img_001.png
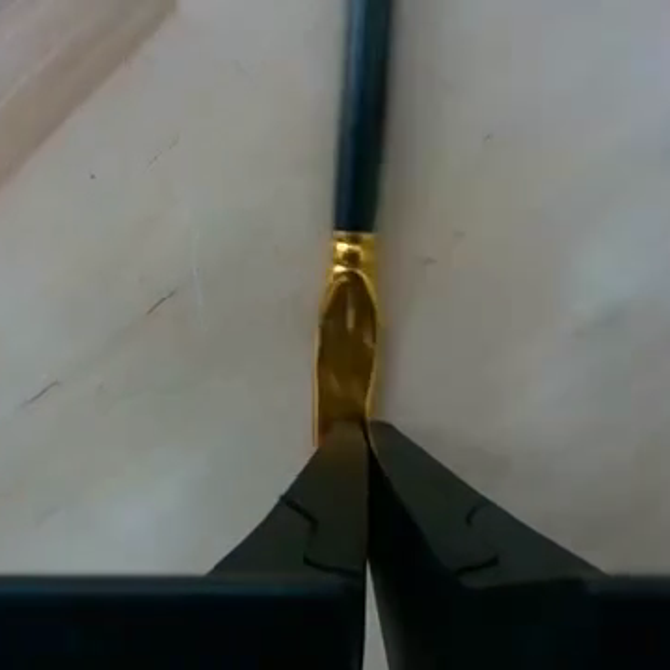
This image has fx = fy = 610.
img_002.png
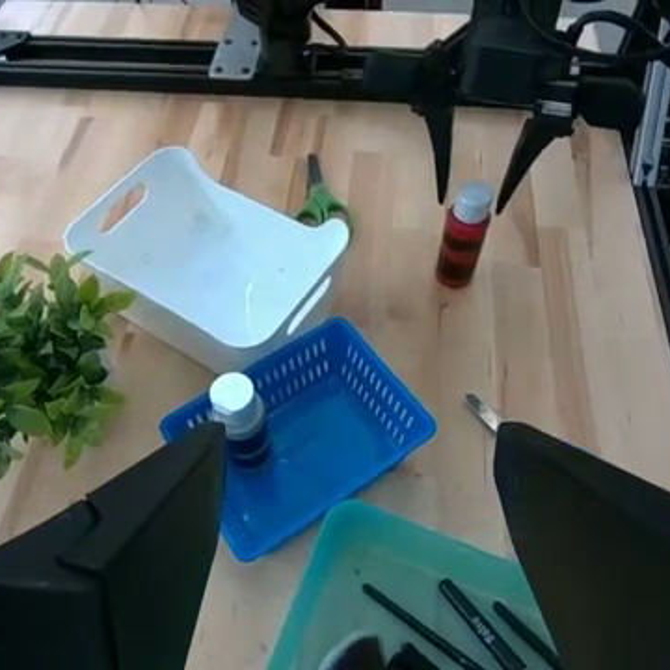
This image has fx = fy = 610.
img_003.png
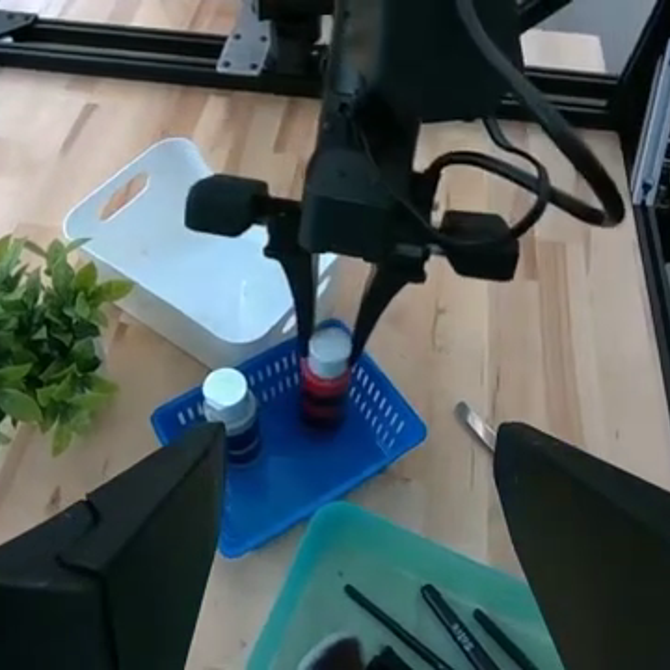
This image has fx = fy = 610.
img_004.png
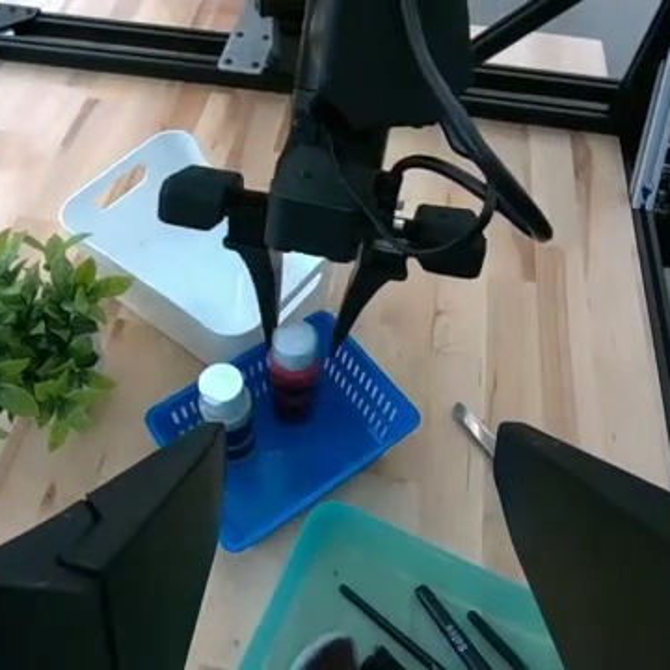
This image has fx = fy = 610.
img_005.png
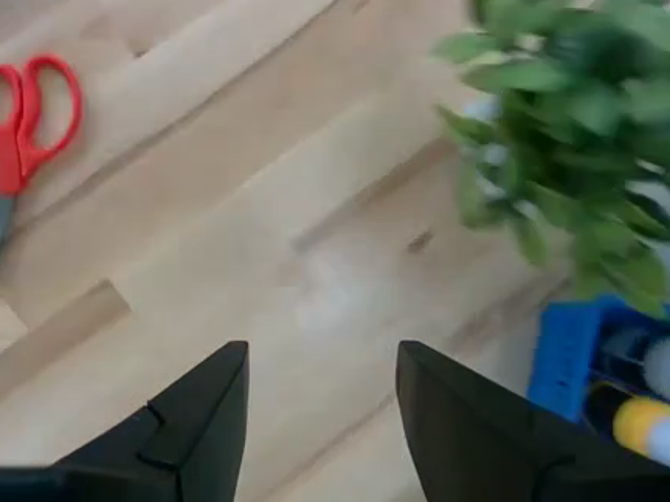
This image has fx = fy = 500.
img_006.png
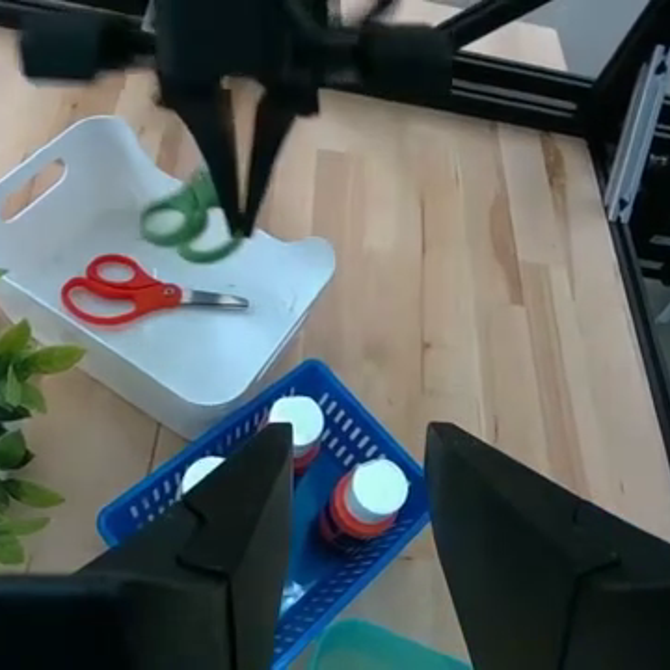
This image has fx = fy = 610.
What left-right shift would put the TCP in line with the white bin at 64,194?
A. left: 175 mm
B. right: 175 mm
A.
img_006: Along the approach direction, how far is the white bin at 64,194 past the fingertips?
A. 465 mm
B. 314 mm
B.
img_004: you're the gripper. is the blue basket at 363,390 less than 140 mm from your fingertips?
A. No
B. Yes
A.
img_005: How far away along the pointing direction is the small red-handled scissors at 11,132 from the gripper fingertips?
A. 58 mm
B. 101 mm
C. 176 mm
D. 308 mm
C.
